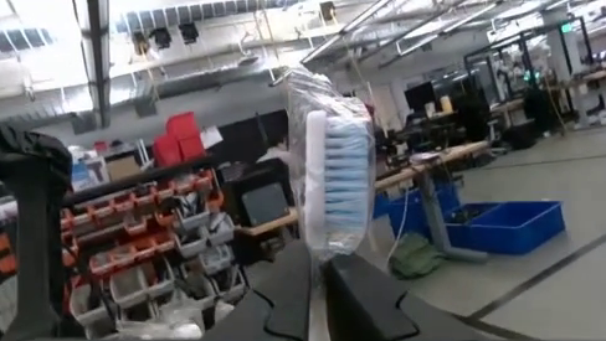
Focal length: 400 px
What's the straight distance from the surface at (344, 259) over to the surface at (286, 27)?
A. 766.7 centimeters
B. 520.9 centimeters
B
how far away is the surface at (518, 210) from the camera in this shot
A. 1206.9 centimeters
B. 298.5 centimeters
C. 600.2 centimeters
B
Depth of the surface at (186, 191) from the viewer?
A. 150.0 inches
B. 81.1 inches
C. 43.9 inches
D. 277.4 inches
B
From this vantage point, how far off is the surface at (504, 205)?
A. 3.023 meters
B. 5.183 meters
A
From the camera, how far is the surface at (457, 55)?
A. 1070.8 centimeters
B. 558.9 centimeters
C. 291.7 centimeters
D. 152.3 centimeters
B
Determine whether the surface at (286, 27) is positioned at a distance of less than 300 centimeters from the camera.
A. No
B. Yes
A
